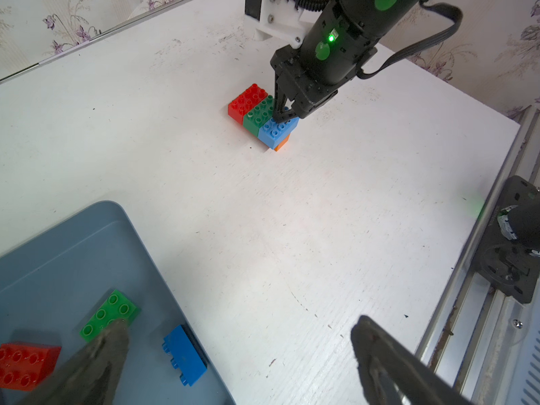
Tapping the green brick located at (116, 308) on its right edge sends it which way, toward the centre or away from the centre of the image?

away from the centre

Is a right pan the correct fix for the green brick located at (116, 308) being off-centre?

no

